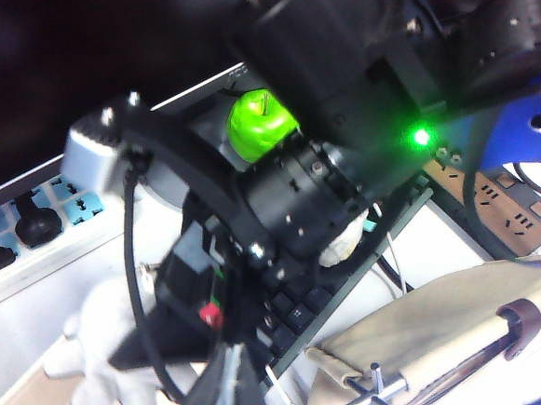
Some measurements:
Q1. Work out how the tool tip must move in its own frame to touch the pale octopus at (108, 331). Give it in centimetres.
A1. Go 7.8cm left, 9.7cm down and 9.1cm forward.

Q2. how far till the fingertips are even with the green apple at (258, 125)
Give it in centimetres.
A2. Close to 34.5cm.

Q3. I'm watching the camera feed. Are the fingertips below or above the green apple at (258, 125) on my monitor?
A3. The fingertips appear below the green apple at (258, 125) in the picture.

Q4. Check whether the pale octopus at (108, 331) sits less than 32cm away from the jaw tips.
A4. Yes

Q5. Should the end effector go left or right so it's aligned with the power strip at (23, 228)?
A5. Hmm, left.

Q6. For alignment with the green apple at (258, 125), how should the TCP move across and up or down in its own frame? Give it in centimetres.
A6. The gripper should go 1.0cm left and 8.0cm down.

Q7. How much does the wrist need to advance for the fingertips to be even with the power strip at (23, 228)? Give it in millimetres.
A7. About 255mm along the axis.

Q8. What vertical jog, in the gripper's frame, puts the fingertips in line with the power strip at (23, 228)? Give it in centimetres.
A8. Go 14.7cm down.

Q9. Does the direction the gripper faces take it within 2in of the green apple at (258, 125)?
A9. No

